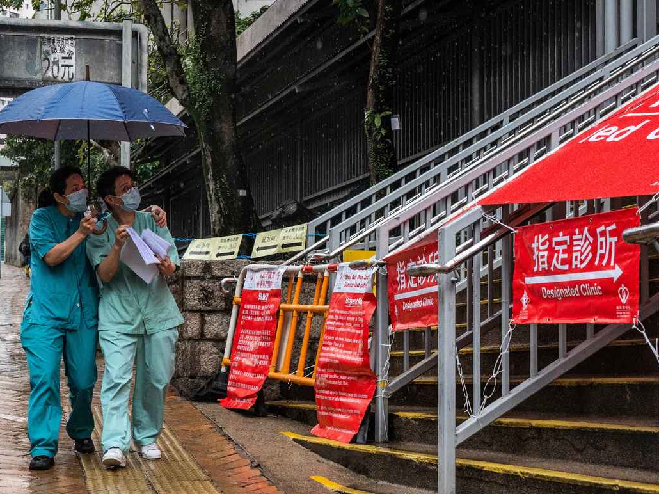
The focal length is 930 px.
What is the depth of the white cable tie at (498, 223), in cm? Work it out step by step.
Edges: (482, 213), (515, 232)
True size ≈ 21.4 cm
Apparent size = √((515 - 482)² + (232 - 213)²) = 38 px
Depth = focal length · true size / apparent size = 930 · 21.4 / 38 = 523.7 cm
